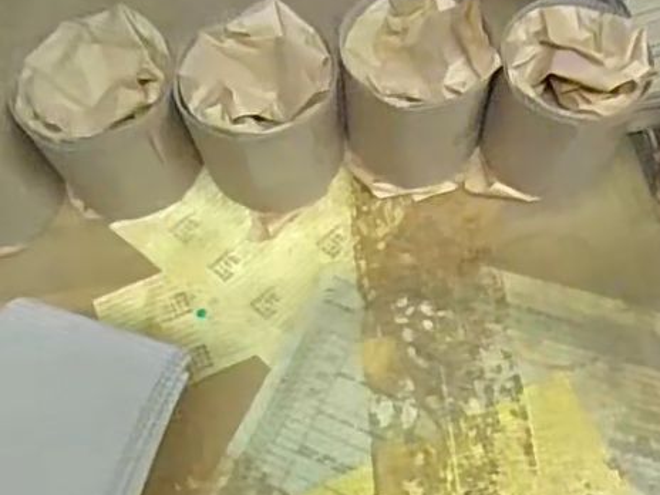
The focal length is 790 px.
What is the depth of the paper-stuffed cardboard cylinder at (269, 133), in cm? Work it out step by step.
Endpoints: (222, 20), (313, 203)
Physical size ≈ 13.1 cm
Size in pixels = √((313 - 222)² + (203 - 20)²) = 204 px
Distance = focal length · physical size / size in pixels = 790 · 13.1 / 204 = 50.7 cm
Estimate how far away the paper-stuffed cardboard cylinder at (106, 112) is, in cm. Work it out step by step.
Endpoints: (71, 20), (135, 218)
Physical size ≈ 13.4 cm
Size in pixels = √((135 - 71)² + (218 - 20)²) = 208 px
Distance = focal length · physical size / size in pixels = 790 · 13.4 / 208 = 50.9 cm
